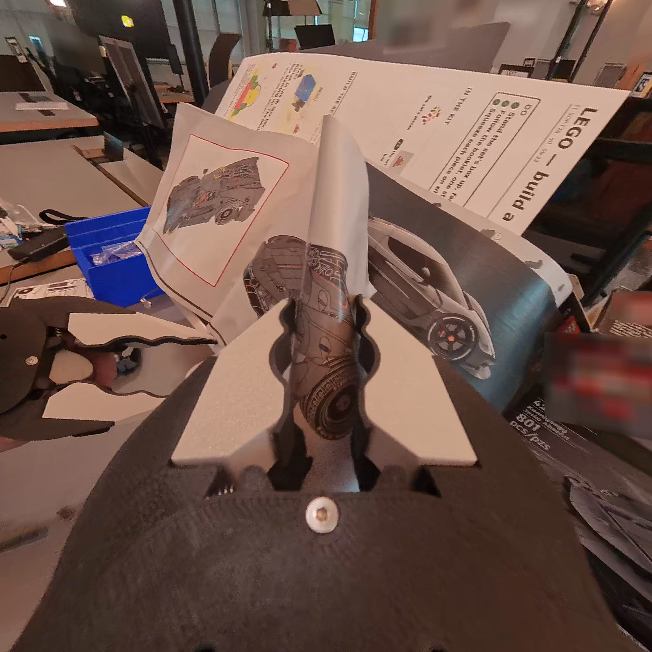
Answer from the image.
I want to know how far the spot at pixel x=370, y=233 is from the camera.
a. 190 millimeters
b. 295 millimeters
a
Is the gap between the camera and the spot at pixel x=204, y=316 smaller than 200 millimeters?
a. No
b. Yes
a
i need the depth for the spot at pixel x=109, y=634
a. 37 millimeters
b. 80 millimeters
a
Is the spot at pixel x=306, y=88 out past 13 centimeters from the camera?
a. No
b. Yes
b
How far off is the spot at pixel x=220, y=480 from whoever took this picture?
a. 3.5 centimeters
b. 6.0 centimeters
b
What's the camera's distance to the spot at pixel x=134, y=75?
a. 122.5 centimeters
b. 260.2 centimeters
a
